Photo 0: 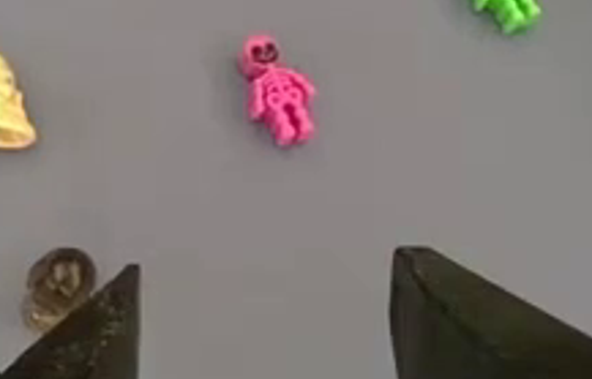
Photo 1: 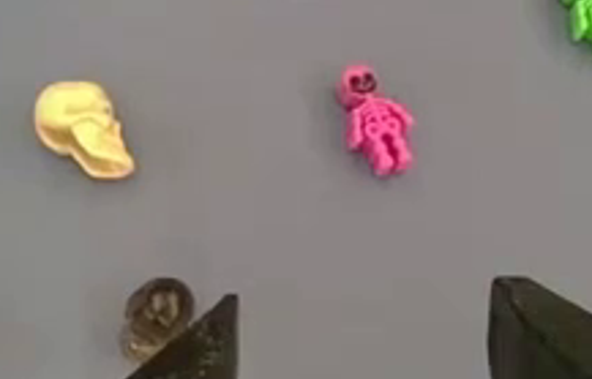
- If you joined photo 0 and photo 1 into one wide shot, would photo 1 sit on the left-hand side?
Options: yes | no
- yes
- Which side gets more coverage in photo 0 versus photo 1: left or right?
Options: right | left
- right
